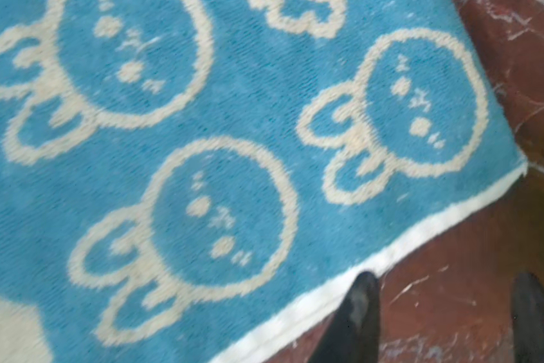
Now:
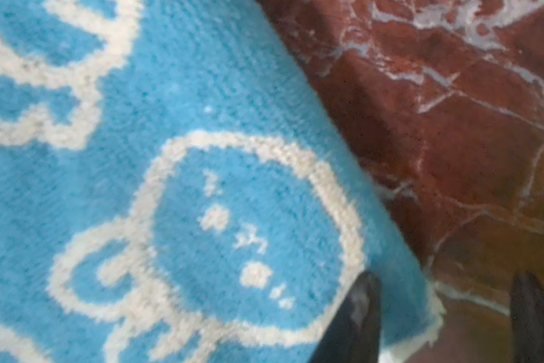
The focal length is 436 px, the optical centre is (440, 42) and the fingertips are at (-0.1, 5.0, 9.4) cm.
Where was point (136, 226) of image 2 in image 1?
[357, 86]
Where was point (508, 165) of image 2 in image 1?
out of view
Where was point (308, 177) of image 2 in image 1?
[461, 58]
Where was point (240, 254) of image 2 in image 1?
[412, 112]
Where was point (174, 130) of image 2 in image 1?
[385, 29]
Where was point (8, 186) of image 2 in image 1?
[287, 57]
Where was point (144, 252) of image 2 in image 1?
[360, 104]
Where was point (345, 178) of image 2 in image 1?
[478, 64]
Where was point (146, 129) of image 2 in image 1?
[369, 28]
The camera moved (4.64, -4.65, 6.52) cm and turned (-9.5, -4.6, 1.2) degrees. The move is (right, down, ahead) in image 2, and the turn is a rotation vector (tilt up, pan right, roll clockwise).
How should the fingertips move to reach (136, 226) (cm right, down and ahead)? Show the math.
Same point in image 1: (357, 86)
Lens distortion: small
With the camera's turn undone = (357, 86) rotated by (9.5, 4.6, -1.2) degrees = (393, 15)
Shift in x = 393 - 136 = 257 px
Pixels from centre = 393 - 440 = -47 px
Depth = (focal length * move right - pixels from centre * move ahead) / shift = (436 * 4.64 - (-47) * 6.52) / 257 = (2023.04 - (-306.44)) / 257 = 2329.48 / 257 = 9.1 cm
Right of the camera: about -6.4 cm
Down from the camera: about 3.6 cm
From the fingertips = (right, down, depth) - fingertips = (-6.4, 3.6, 9.1) - (-0.1, 5.0, 9.4) = (-6.3, -1.4, -0.3) cm
Between the fingers? no
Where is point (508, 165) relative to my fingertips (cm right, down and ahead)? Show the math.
Same point in image 1: out of view, so can't triangulate
Estimated depth: about 11.1 cm
Right of the camera: about 1.7 cm
Down from the camera: about 2.9 cm
From the fingertips = (right, down, depth) - fingertips = (1.7, 2.9, 11.1) - (-0.1, 5.0, 9.4) = (1.8, -2.1, 1.7) cm
Between the fingers? no
